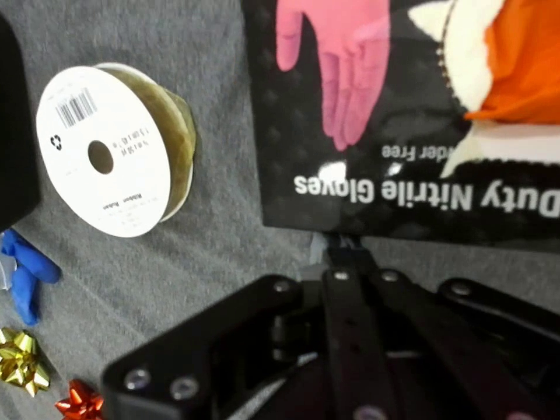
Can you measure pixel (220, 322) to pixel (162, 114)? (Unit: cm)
about 15.5cm
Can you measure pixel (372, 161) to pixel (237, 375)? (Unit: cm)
about 8.1cm
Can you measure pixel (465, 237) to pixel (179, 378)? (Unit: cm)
about 10.1cm
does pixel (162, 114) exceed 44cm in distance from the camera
no
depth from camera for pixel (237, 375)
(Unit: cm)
about 10.4cm
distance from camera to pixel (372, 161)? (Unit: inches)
about 5.7in
